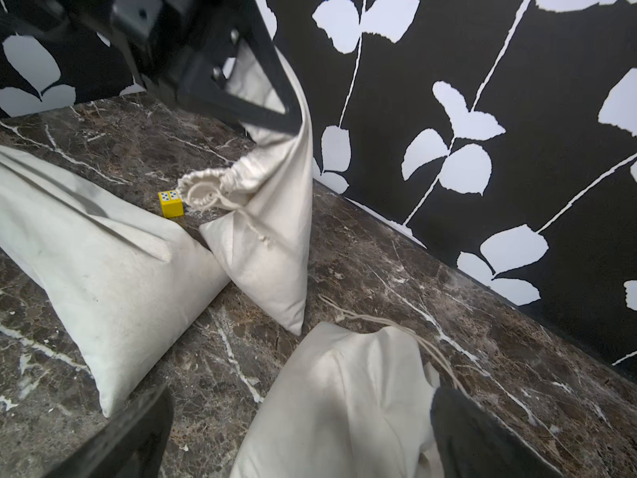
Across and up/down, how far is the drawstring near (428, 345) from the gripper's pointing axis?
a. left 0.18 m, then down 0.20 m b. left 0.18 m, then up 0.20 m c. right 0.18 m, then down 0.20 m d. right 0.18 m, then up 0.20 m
c

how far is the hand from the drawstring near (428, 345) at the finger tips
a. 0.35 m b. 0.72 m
a

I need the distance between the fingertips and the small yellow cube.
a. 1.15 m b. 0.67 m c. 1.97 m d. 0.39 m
d

